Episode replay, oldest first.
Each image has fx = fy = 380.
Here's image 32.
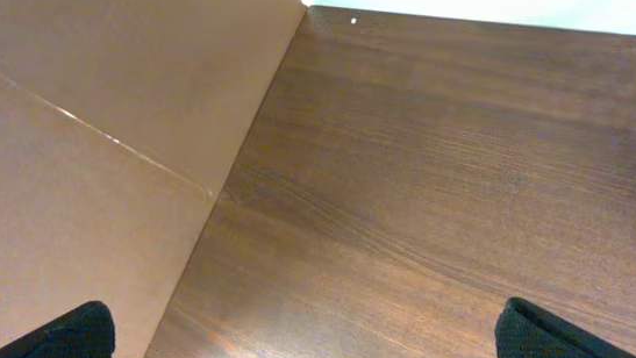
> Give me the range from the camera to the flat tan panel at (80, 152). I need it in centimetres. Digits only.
45.7
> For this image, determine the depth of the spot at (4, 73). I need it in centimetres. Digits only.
37.5
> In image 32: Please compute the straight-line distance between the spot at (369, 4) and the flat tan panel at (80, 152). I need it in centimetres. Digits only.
54.1
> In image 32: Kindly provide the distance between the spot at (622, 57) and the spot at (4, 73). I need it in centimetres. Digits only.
76.3
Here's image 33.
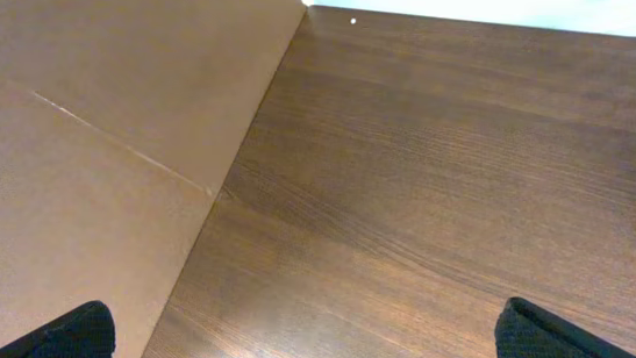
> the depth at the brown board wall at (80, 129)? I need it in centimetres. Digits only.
45.1
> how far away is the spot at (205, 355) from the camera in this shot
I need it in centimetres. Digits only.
58.0
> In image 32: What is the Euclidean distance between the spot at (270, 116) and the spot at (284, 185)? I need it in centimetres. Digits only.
14.3
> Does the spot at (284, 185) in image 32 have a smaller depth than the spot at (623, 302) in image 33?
no
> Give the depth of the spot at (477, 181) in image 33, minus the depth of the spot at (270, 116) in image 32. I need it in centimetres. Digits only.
-16.3
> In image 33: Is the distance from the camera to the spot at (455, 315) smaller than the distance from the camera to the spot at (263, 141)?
yes
